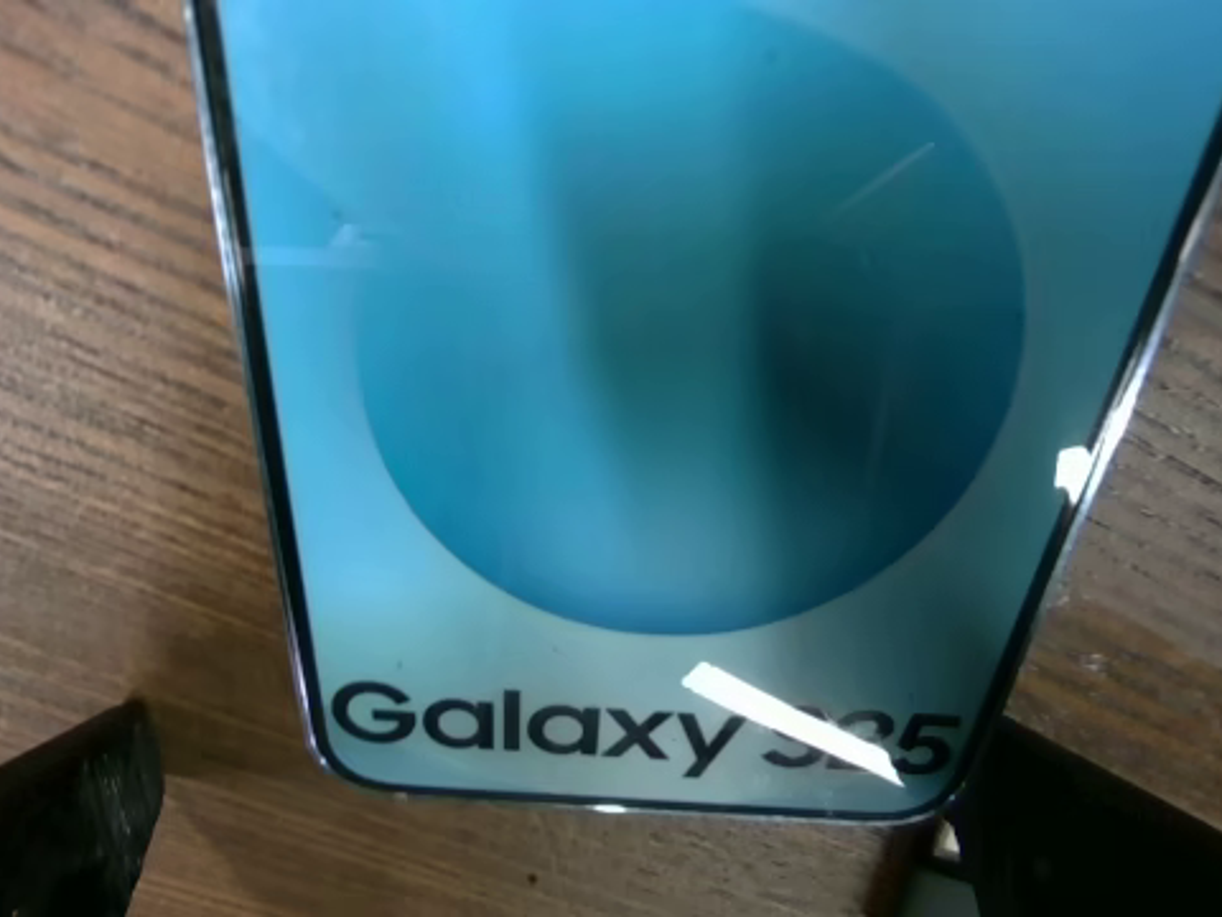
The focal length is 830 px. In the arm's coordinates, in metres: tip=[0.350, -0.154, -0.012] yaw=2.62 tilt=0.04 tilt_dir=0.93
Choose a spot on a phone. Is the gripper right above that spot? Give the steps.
Phone: at (701, 268)
Where the gripper would land: (560, 752)
Gap right in the image ≈ 0.010 m
Gap up in the image ≈ 0.059 m
Image right, in the arm's axes = (cos(yaw), sin(yaw)) = (cos(2.62), sin(2.62)) = (-0.867, 0.498)
Image up, in the arm's axes = (-sin(yaw), cos(yaw)) = (-0.498, -0.867)
Move = gap right × image right + gap up × image up = 0.010 × (-0.867, 0.498) + 0.059 × (-0.498, -0.867) = (-0.038, -0.046) m
New position = tip + move = (0.350, -0.154) + (-0.038, -0.046) = (0.312, -0.200) m
Distance to move = √((-0.038)² + (-0.046)²) = 0.060 m
Lined up (within 0.02 m)? 0.060 ≥ 0.02, so no
